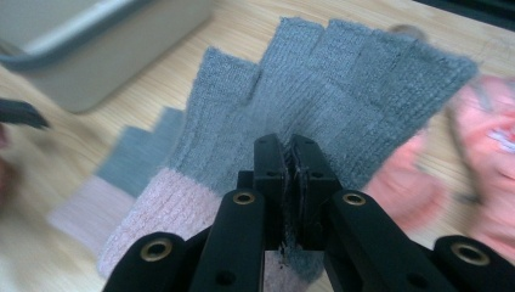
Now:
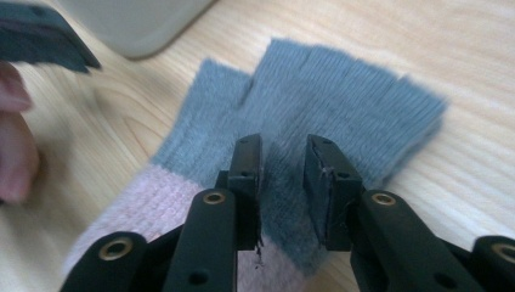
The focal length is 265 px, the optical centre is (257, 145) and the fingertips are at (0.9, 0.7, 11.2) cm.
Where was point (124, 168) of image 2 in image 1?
[67, 181]
